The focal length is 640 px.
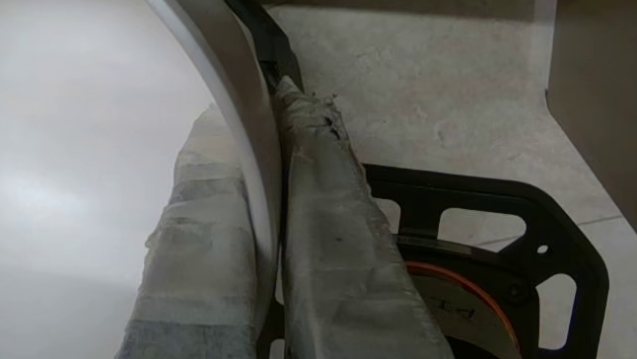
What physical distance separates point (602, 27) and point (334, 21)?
0.877 ft

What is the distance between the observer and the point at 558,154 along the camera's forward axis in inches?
27.37

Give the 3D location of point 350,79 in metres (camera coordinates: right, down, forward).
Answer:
(0.032, -0.107, 0.688)

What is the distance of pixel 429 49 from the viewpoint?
66.8 centimetres

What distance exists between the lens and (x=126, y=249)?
158 millimetres

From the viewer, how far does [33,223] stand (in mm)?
154

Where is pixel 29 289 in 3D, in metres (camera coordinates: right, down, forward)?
(-0.072, 0.028, 0.151)

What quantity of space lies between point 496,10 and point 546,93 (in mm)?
98

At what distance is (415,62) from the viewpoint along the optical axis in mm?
675

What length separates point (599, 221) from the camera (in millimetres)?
721

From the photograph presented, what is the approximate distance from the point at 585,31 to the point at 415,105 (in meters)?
0.204

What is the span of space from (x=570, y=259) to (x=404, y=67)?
0.421 meters

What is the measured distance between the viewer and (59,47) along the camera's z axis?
0.136 meters

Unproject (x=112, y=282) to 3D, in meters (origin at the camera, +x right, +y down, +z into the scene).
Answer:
(-0.052, 0.026, 0.157)

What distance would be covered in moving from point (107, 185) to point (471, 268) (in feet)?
0.566

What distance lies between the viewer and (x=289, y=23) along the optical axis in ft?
2.197

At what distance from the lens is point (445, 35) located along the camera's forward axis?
0.660 meters
